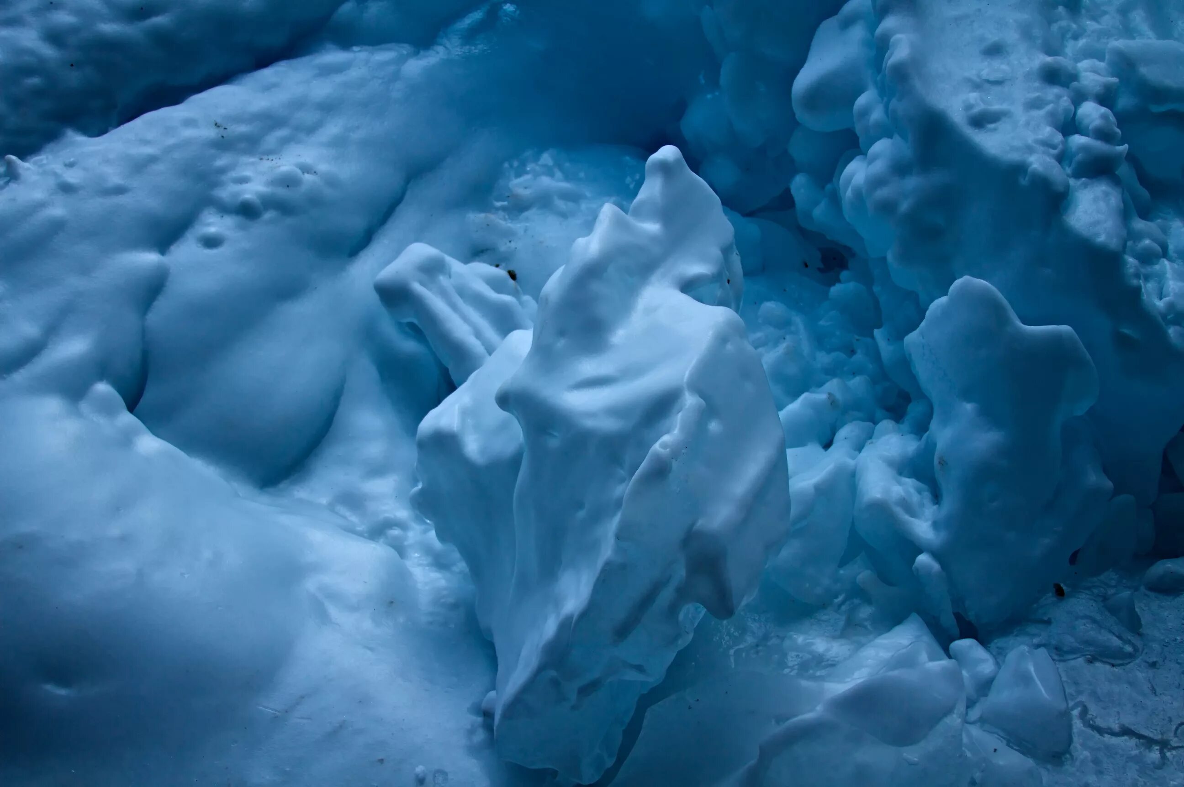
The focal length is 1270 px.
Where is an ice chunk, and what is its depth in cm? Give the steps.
Pixel: (611, 470)
Opposite edges: (545, 763), (677, 153)
Span in pixels = sqrt((677 - 545)**2 + (763 - 153)**2) = 624 px
True span ~ 57.0 cm
Distance = focal length * true span / span in pixels = 1270 * 57.0 / 624 = 116.0 cm
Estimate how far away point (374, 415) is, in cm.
144.2
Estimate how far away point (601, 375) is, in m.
1.146
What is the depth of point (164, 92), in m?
1.456
